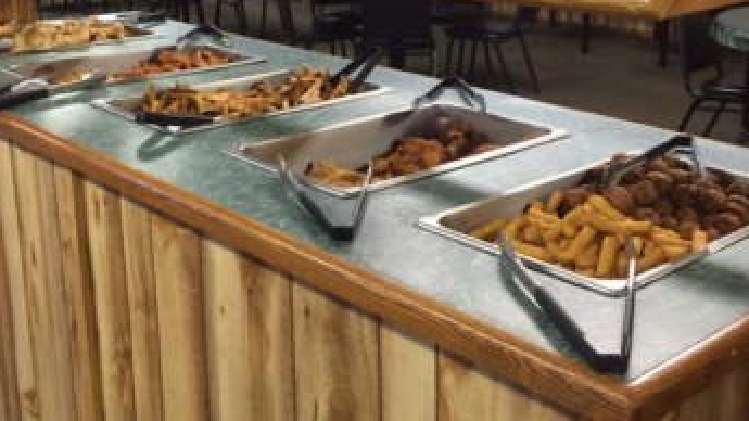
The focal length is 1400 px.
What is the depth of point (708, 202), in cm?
173.7
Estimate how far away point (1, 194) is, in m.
2.204
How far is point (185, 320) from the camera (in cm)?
183.0
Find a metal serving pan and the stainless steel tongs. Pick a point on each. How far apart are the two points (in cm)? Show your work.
Metal serving pan: pixel (574, 179), depth ≈ 183.7 cm
Stainless steel tongs: pixel (567, 320), depth ≈ 142.8 cm
Offset across the image ≈ 13.4 cm
Depth offset = 183.7 - 142.8 = 40.9 cm
Distance = √(offset across the image² + depth offset²) = √(13.4² + 40.9²) = 43.0 cm
